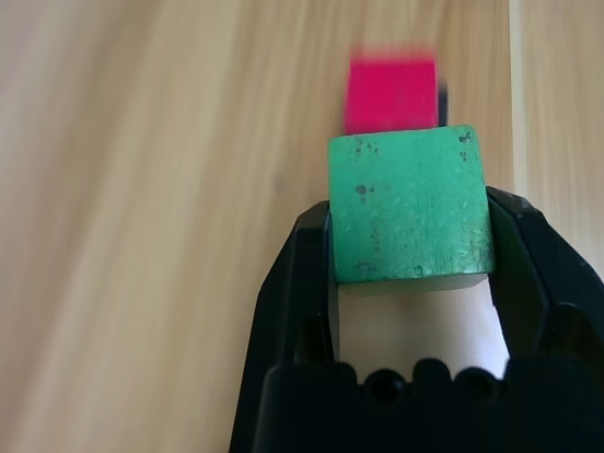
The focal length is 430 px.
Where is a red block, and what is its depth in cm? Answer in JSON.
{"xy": [392, 89], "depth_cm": 18.9}
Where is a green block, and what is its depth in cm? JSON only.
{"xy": [409, 207], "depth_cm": 11.4}
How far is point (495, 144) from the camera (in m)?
0.215
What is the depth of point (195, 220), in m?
0.224
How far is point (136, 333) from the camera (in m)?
0.206
